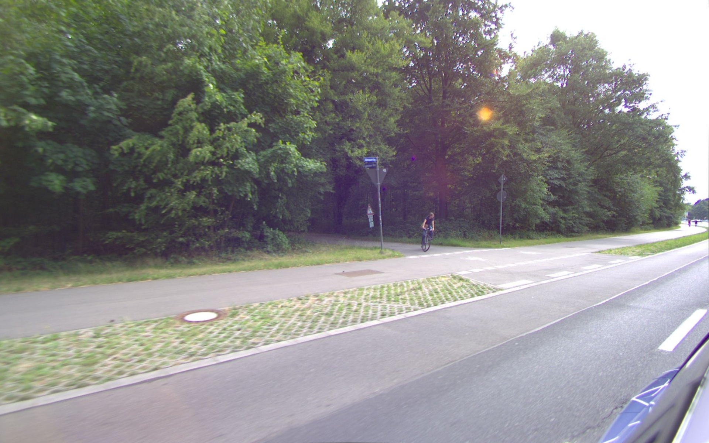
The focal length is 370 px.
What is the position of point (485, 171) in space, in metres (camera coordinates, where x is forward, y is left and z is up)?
(24.80, -9.15, 2.98)

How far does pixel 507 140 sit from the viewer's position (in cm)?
1985

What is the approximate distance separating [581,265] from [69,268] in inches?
579

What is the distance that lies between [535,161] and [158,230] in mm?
25551

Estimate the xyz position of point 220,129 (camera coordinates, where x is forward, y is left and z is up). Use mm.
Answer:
(9261, 3272, 2131)

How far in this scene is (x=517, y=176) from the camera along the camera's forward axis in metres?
24.6

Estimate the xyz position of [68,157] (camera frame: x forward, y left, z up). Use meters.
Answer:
(8.56, 6.56, 1.35)

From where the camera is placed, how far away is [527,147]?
901 inches

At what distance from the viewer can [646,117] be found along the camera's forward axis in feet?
105

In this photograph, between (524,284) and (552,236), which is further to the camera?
(552,236)

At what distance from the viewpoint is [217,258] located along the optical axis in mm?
11137

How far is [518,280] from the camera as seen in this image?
9.09 metres

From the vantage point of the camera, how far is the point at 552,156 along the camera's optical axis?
2547cm

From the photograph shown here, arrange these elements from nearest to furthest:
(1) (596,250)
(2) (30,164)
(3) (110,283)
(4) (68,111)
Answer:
1. (3) (110,283)
2. (2) (30,164)
3. (4) (68,111)
4. (1) (596,250)

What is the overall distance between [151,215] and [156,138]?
198cm

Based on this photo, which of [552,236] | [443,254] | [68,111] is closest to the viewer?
[68,111]

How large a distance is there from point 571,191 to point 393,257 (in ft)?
72.0

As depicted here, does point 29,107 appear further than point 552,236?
No

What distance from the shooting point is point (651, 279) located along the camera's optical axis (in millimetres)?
9160

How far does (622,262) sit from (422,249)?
7246 millimetres

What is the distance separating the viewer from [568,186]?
1095 inches

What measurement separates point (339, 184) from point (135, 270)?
76.5ft

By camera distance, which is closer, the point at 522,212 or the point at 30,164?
the point at 30,164
